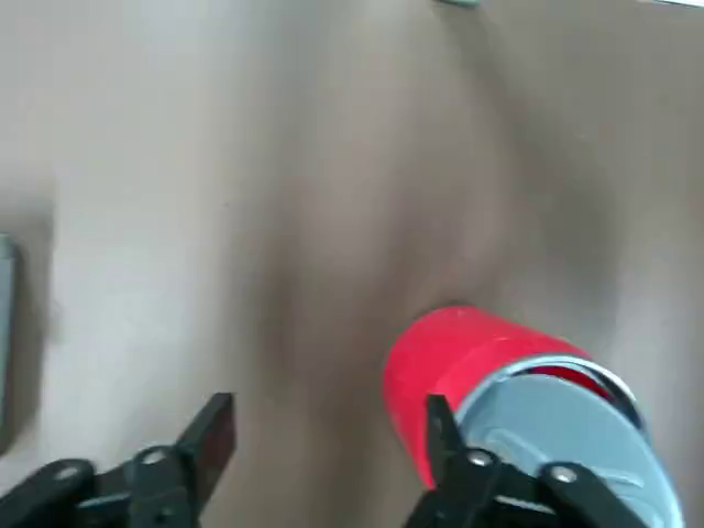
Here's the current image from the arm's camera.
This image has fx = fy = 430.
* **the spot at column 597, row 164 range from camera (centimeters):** 52.5
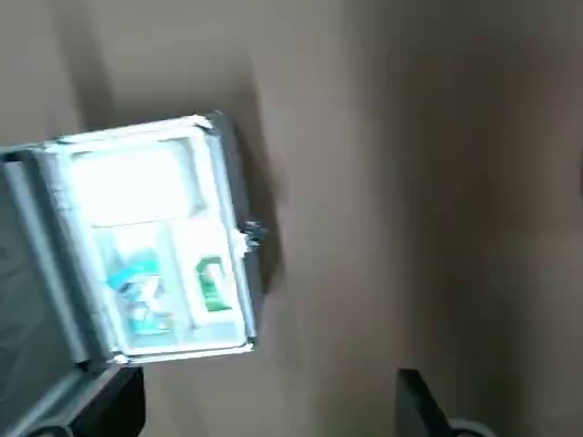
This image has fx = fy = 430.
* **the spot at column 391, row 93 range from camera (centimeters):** 49.9
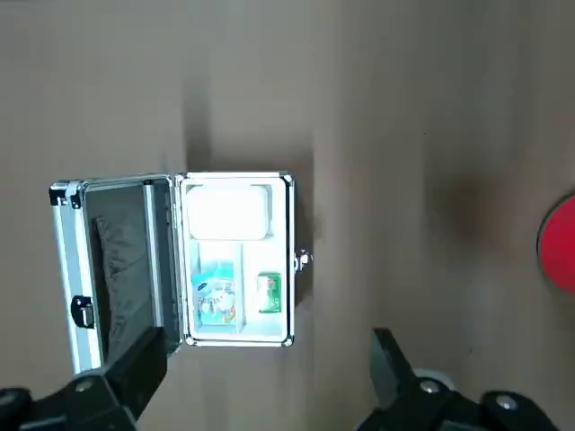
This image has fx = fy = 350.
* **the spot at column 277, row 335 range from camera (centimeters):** 51.2
